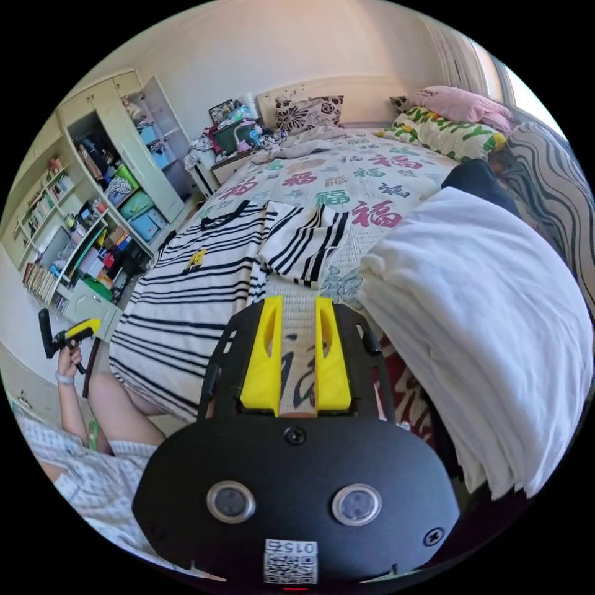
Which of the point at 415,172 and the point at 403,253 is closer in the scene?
the point at 403,253

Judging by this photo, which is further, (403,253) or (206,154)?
(206,154)

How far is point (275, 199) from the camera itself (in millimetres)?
517

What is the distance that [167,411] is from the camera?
0.28 m

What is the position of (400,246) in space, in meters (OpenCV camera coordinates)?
(0.092, -0.048, 0.133)

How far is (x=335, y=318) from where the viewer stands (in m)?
0.10

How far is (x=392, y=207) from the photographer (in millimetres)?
348

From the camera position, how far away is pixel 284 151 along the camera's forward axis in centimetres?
81.8

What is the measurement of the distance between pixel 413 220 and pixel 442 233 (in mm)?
36

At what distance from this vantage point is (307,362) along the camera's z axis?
23.3 cm

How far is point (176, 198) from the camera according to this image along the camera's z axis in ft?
6.25

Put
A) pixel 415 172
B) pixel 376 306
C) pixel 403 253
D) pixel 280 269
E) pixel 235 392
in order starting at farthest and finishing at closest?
pixel 415 172
pixel 280 269
pixel 376 306
pixel 403 253
pixel 235 392

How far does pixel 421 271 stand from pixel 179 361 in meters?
0.39

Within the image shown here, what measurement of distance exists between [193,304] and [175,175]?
298.2cm

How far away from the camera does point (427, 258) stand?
0.11m

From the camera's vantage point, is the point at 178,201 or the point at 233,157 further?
the point at 178,201

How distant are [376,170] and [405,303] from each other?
0.61 meters

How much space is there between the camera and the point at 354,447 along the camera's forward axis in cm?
4.0

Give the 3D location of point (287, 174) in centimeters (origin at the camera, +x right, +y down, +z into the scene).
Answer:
(-3.6, -55.2, 64.4)

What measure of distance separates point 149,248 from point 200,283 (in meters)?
2.10

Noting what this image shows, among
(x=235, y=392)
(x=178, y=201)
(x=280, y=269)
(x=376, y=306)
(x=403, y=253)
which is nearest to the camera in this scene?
(x=235, y=392)

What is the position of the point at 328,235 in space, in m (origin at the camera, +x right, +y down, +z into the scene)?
(0.068, -0.137, 0.345)

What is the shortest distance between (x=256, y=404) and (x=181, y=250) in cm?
64.3
